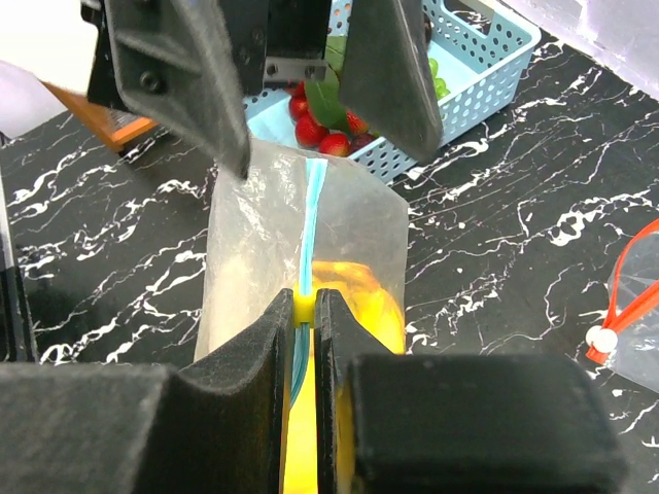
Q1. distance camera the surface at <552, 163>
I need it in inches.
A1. It's 16 inches away.

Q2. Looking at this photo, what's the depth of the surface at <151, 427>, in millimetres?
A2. About 33 millimetres.

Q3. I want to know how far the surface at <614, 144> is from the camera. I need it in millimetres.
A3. Estimated at 412 millimetres.

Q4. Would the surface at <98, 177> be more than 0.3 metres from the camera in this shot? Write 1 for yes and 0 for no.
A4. 1

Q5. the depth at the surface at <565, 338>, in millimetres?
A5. Looks like 341 millimetres.

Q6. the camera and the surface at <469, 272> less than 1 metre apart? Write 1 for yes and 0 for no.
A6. 1

